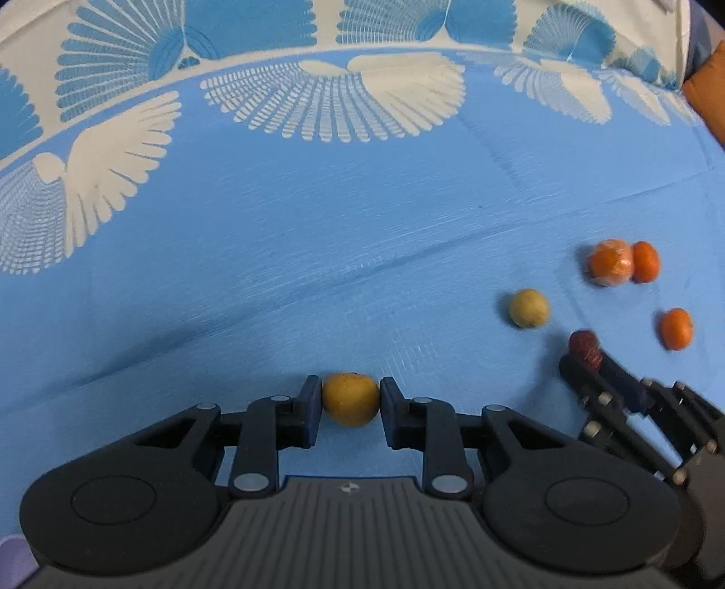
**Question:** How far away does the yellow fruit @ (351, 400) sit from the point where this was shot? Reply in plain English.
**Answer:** From the lens, the yellow fruit @ (351, 400) is about 13.6 centimetres away.

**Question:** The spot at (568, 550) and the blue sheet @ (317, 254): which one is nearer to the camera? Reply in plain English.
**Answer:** Between the spot at (568, 550) and the blue sheet @ (317, 254), the one more in the foreground is the spot at (568, 550).

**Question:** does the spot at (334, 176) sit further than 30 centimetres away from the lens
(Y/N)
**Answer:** N

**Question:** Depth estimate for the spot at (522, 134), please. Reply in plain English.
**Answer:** Measured from the camera, the spot at (522, 134) is 27.0 centimetres away.

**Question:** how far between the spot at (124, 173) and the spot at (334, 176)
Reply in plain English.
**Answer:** The distance of the spot at (124, 173) from the spot at (334, 176) is about 18.2 centimetres.

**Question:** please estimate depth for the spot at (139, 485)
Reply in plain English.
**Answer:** The distance between the lens and the spot at (139, 485) is 5.1 centimetres.

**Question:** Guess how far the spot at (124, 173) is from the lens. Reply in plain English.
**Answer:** Seen from the camera, the spot at (124, 173) lies at a depth of 22.3 centimetres.

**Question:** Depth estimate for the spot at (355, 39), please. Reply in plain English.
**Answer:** From the viewpoint of this photo, the spot at (355, 39) is 29.1 centimetres away.

